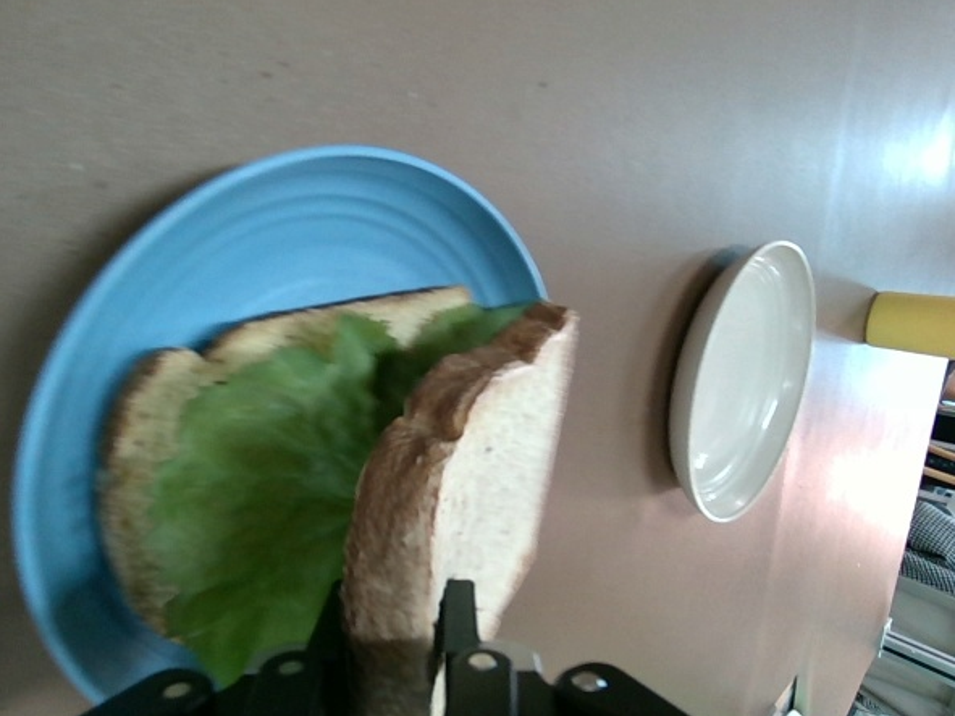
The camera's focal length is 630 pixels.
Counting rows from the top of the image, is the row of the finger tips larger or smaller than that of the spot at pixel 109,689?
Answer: smaller
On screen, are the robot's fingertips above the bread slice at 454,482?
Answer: no
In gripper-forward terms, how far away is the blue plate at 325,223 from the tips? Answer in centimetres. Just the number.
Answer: 4.6
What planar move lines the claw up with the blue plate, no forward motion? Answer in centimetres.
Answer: left: 2.7, up: 10.9
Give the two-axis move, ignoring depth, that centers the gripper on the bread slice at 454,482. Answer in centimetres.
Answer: right: 1.3, up: 3.9
